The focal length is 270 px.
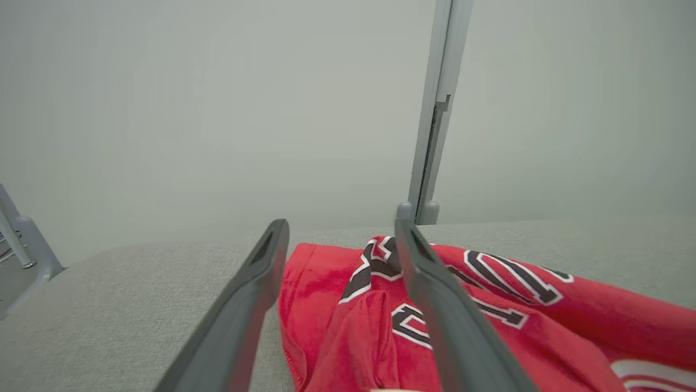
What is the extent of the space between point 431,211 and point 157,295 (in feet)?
2.064

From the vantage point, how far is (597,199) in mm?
755

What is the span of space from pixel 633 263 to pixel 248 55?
26.56 inches

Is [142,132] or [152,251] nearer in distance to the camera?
[152,251]

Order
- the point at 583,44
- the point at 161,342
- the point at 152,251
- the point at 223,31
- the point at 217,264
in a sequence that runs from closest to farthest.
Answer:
the point at 161,342 → the point at 217,264 → the point at 152,251 → the point at 223,31 → the point at 583,44

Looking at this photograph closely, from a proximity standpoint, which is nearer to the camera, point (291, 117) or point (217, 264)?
point (217, 264)

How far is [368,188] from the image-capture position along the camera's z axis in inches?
26.72

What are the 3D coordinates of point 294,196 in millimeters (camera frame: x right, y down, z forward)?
(-132, -31, 667)

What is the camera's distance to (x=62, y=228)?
647mm

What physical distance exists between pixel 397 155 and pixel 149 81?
54.2 cm

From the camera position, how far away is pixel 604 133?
0.650 metres

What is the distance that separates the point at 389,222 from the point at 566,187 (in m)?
0.503

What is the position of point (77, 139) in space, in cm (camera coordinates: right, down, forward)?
(-58.1, -14.9, 54.6)

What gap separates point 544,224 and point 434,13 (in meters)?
0.434

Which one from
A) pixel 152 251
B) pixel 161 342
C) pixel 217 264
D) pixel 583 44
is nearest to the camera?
pixel 161 342

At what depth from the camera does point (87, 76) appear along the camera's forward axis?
491mm

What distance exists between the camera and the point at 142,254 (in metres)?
0.330

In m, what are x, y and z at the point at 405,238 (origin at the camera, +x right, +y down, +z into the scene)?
(0.020, 0.011, 0.094)

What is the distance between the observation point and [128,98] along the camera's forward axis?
0.519m

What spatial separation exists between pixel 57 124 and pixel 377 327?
2.514 ft

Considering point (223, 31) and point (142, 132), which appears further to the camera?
point (142, 132)

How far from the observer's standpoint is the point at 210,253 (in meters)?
0.325

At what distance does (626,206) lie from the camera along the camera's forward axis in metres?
0.776
